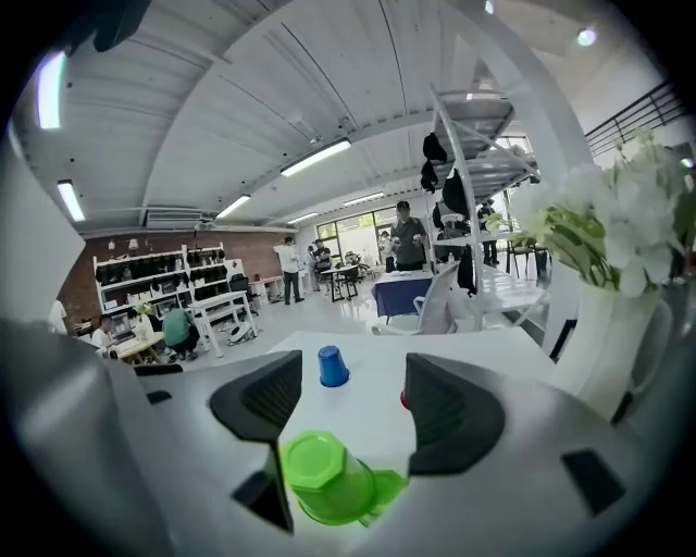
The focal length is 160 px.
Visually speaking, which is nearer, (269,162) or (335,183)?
(269,162)

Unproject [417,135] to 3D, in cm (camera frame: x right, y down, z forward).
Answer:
(109.8, -241.0, 226.0)

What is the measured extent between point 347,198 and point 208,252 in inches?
159.81

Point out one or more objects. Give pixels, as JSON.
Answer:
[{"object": "green cup", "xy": [327, 480]}]

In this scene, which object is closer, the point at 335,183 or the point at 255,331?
the point at 255,331

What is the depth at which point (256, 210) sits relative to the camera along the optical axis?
4323 millimetres

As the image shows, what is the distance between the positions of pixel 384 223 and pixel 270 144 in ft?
11.856

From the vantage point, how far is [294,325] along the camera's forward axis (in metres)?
2.765

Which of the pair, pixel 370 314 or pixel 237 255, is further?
pixel 237 255

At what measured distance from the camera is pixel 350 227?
4905mm

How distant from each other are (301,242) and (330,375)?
5.277 metres

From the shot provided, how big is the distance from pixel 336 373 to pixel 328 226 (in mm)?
4993

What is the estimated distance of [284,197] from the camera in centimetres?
400.6

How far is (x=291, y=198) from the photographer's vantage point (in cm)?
419.6

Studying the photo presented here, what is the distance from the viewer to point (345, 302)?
3661 millimetres

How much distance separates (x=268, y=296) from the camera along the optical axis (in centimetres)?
525.3

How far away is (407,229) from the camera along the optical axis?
227.9cm

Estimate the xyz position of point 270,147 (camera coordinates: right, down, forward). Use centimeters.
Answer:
(-128.9, -194.0, 199.5)
